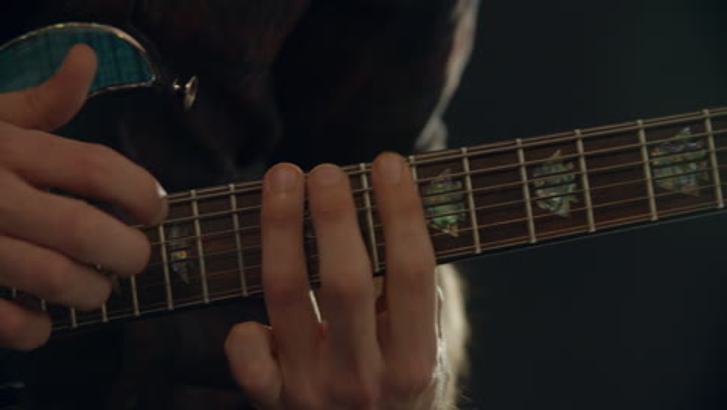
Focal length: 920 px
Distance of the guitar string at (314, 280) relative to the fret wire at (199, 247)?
The distance is about 5.3 cm.

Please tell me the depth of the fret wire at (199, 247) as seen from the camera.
About 40.7 cm from the camera.

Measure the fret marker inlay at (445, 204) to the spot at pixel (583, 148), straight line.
Straight line: 6.9 cm.

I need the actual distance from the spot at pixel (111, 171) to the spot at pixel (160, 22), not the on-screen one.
Close to 13.5 cm.

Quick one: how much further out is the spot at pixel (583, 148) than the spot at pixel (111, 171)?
The spot at pixel (583, 148) is 6.8 cm farther back.

